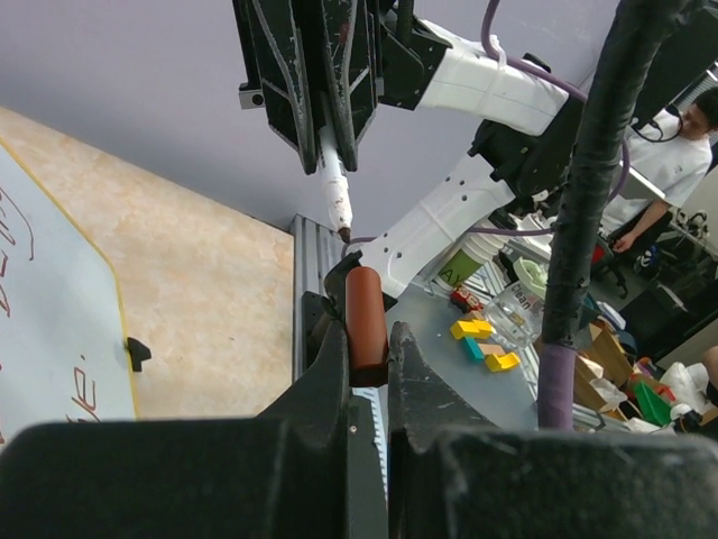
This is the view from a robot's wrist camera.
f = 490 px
Work out which of the reddish-brown marker cap near (366, 323) and the spot at (176, 394) is closer to the camera.
The reddish-brown marker cap near (366, 323) is in front.
What's the z-distance of the spot at (141, 172) from the camera?
Looks like 758 millimeters.
Which is nearer to the camera, would you say: the spot at (230, 219) or the spot at (206, 279)?
The spot at (206, 279) is the nearer one.
